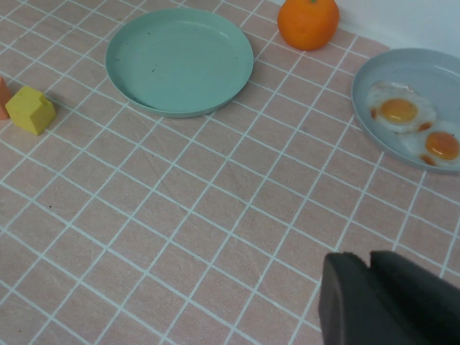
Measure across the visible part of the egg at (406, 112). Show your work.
Physical size ≈ 8.5 cm
Opposite edges: (369, 89), (427, 126)
Size in pixels = √((427 − 369)² + (126 − 89)²) = 69 px
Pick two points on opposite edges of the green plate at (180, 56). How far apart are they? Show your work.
Physical size ≈ 19.0 cm
Opposite edges: (106, 63), (253, 63)
Size in pixels = 253 − 106 = 147 px
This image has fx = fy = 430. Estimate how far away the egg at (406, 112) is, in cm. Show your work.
Depth = focal length × physical size / size in pixels = 430 × 8.5 / 69 = 53.0 cm
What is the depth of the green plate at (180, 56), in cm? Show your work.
Depth = focal length × physical size / size in pixels = 430 × 19.0 / 147 = 55.6 cm
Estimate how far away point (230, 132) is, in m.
0.517
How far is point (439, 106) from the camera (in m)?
0.535
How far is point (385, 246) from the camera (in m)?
0.438
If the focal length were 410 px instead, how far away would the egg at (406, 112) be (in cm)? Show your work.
Depth = focal length × physical size / size in pixels = 410 × 8.5 / 69 = 50.5 cm
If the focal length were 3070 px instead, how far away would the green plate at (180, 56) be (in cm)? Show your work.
Depth = focal length × physical size / size in pixels = 3070 × 19.0 / 147 = 396.8 cm
